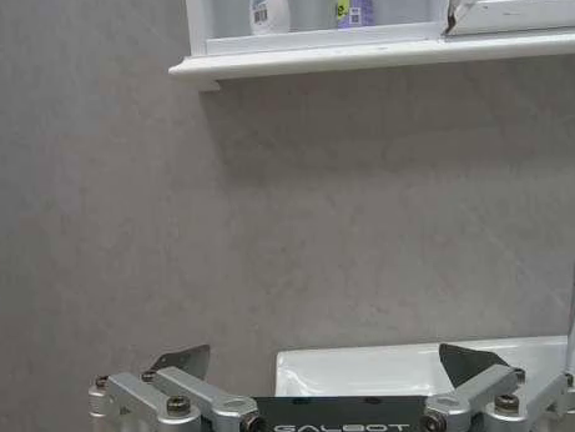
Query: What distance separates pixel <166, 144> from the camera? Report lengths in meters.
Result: ~0.671 m.
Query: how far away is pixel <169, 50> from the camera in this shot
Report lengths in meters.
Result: ~0.655 m.
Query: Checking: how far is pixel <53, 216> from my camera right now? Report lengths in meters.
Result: ~0.696 m.
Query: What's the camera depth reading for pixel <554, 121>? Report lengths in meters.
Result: ~0.631 m.
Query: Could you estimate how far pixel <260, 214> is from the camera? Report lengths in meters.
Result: ~0.674 m.
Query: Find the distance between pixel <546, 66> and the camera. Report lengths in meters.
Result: ~0.623 m.
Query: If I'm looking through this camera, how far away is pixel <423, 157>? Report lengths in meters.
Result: ~0.649 m.
